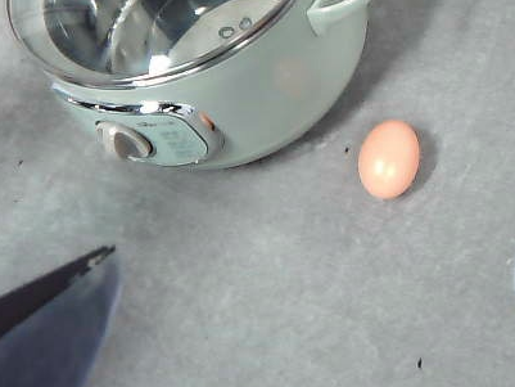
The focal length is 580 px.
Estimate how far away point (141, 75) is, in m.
0.35
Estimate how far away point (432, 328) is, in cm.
37.4
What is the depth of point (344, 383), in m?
0.37
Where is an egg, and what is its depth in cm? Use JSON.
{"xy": [391, 151], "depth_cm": 39.9}
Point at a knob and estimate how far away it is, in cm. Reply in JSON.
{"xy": [122, 144], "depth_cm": 39.7}
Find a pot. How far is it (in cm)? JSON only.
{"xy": [194, 22], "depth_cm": 53.0}
